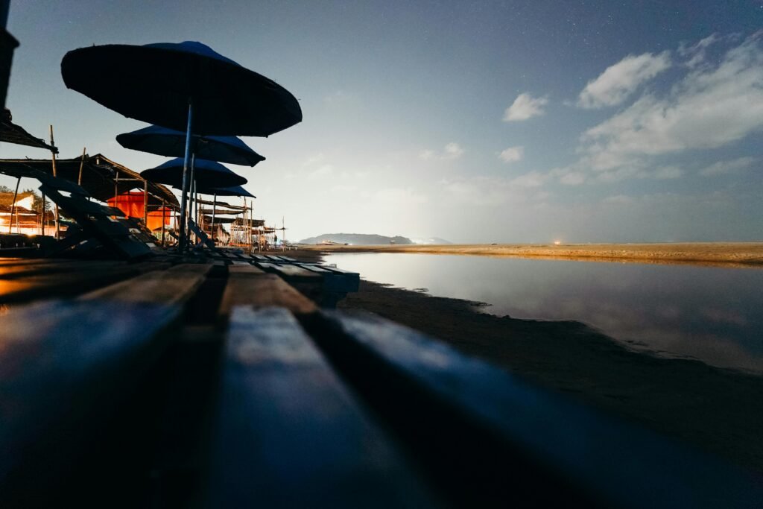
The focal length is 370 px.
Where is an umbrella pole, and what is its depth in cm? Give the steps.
Pixel: (185, 179)
Edge pixels: (181, 252), (190, 99)
Size in pixels = √((190 - 181)² + (252 - 99)²) = 153 px
Actual size ≈ 154.0 cm
Depth = focal length × actual size / size in pixels = 370 × 154.0 / 153 = 372.4 cm
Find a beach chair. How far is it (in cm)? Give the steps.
Pixel: (91, 220)
Edge pixels: (34, 176), (144, 255)
Size in pixels = √((144 - 34)² + (255 - 176)²) = 135 px
Actual size ≈ 91.4 cm
Depth = focal length × actual size / size in pixels = 370 × 91.4 / 135 = 250.5 cm
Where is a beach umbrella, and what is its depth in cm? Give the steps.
Pixel: (182, 92)
Edge pixels: (61, 62), (301, 119)
Size in pixels = √((301 - 61)² + (119 - 62)²) = 247 px
Actual size ≈ 220.0 cm
Depth = focal length × actual size / size in pixels = 370 × 220.0 / 247 = 329.6 cm
